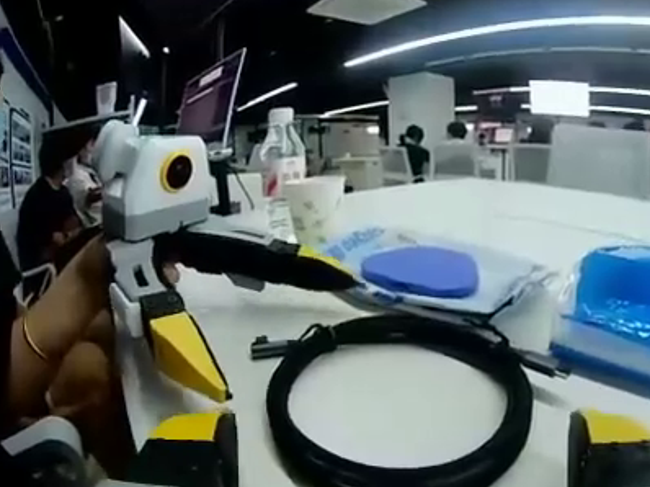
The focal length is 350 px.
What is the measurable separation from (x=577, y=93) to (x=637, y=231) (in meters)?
3.074

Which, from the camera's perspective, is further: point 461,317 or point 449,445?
point 461,317

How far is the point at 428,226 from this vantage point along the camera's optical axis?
40.9 cm

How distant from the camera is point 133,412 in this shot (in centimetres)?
14.6

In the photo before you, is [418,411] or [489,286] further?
[489,286]

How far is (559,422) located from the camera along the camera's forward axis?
109mm

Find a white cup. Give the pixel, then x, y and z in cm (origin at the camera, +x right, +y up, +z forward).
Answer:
(314, 203), at (-1.2, 4.3, 37.2)

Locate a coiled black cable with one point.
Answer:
(397, 412)

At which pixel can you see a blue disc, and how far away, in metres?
(423, 270), 0.257 metres

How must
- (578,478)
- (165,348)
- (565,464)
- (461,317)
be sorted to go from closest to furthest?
(578,478) → (565,464) → (165,348) → (461,317)

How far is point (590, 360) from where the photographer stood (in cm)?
13.6

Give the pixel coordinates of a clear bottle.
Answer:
[275,159]

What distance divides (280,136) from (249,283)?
0.788 ft

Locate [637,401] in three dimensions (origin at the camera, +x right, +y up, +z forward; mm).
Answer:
(146, -76, 101)

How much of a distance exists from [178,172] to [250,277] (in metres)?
0.091

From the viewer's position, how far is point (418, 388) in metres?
0.151

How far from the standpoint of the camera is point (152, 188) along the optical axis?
0.633 ft

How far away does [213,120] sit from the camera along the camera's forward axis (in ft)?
2.471

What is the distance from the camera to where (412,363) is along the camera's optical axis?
0.553 feet

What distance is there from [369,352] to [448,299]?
0.233 ft

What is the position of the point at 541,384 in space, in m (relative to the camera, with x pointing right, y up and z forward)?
(0.109, -0.074, 0.142)
